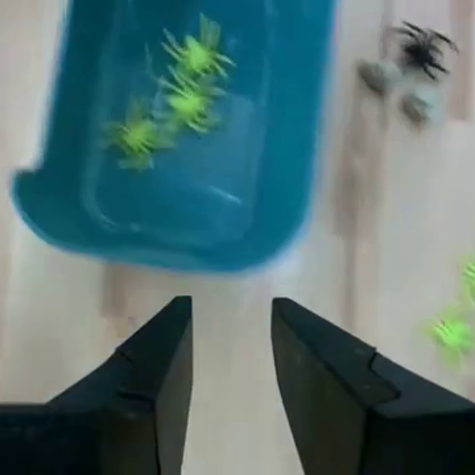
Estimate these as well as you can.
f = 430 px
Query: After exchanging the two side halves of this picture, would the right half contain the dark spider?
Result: No
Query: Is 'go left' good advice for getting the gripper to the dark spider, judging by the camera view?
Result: No
